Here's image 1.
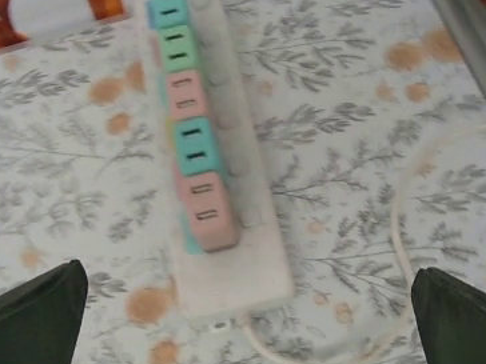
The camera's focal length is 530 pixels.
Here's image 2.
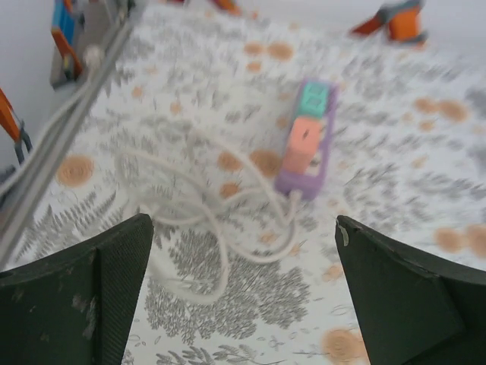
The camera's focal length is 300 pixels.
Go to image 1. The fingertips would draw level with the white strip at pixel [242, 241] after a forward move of 13.5 centimeters.
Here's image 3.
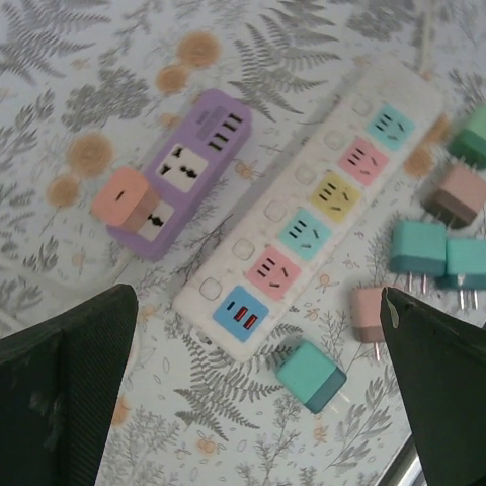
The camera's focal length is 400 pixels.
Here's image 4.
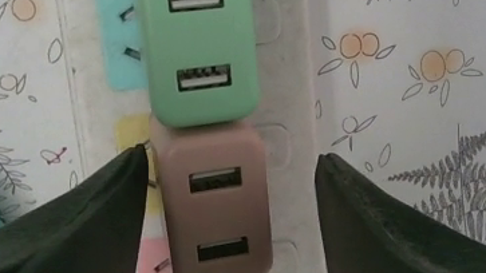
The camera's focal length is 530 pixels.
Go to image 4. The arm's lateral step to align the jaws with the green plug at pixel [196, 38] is 0.7 centimeters to the left.
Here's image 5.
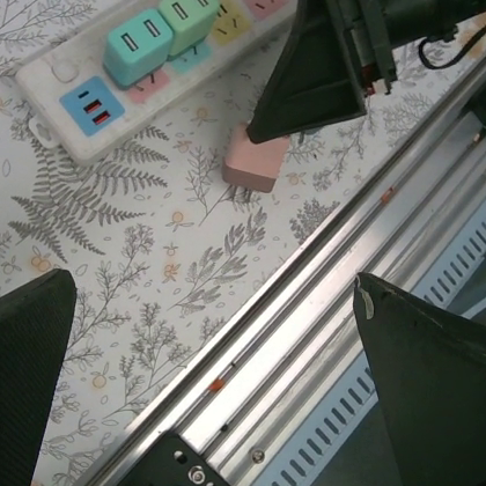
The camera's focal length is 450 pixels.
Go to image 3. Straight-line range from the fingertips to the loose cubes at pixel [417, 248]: 23.5 centimeters.
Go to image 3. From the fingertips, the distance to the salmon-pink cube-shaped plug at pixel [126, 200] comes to 17.3 centimeters.
